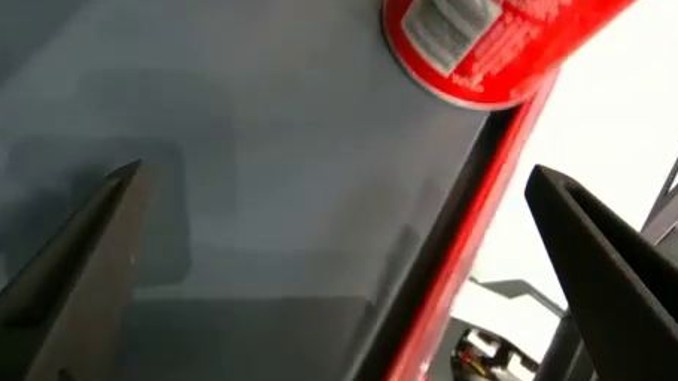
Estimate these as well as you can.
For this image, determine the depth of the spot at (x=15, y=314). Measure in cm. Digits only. 7.4
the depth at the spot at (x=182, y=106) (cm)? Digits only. 15.4
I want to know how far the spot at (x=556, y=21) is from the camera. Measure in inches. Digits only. 5.5
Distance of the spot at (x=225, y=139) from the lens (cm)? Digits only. 15.3
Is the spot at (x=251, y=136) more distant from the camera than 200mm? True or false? false
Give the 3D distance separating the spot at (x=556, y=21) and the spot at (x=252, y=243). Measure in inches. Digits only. 4.2
